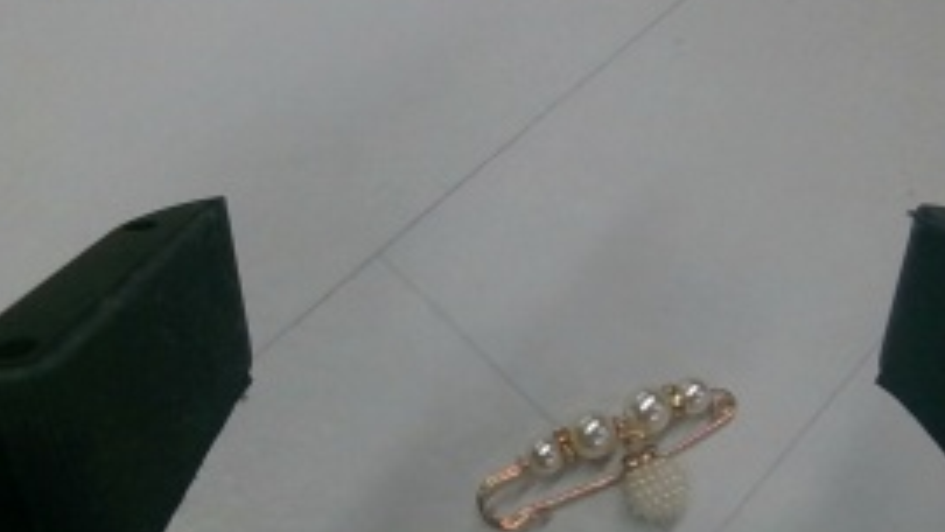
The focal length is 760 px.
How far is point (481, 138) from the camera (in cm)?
18.3
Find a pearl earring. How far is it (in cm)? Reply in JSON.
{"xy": [698, 407], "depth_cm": 15.4}
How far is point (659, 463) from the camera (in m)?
0.146
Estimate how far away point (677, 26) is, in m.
0.195
